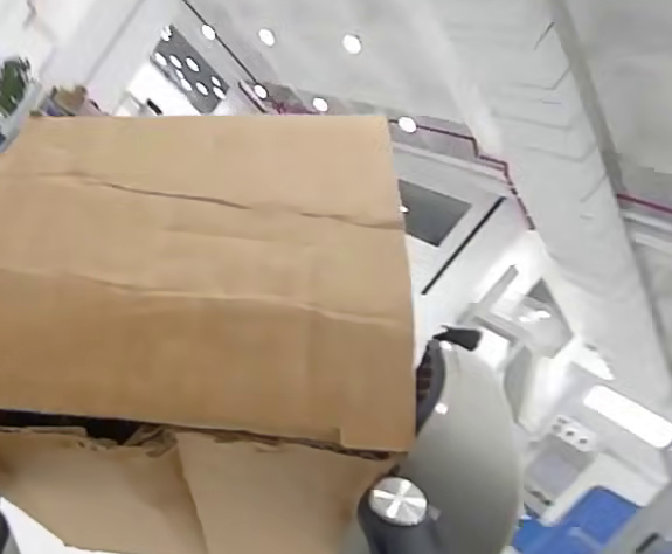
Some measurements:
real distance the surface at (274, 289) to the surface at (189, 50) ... 808.4 cm
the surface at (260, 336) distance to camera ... 8.0 cm
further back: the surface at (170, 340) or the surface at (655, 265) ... the surface at (655, 265)
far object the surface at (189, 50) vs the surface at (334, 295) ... the surface at (189, 50)
